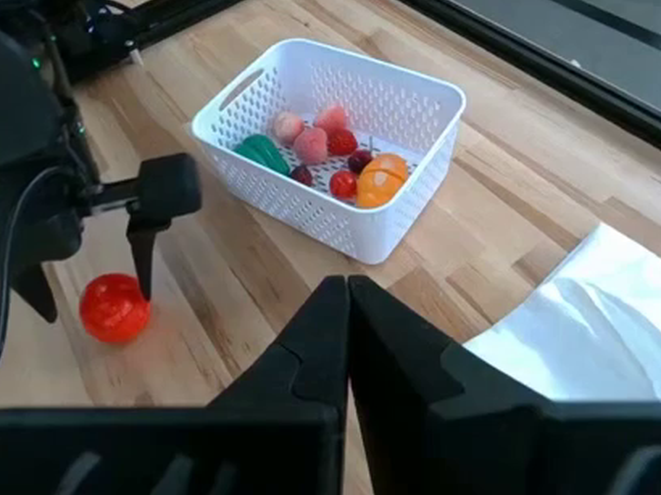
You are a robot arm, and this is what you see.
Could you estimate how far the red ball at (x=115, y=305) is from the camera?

The depth of the red ball at (x=115, y=305) is 394 millimetres.

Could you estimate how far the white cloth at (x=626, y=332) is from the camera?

The depth of the white cloth at (x=626, y=332) is 327 millimetres.

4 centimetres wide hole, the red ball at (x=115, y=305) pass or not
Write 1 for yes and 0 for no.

0

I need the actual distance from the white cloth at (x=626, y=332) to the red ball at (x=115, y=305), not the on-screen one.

The distance of the white cloth at (x=626, y=332) from the red ball at (x=115, y=305) is about 352 millimetres.

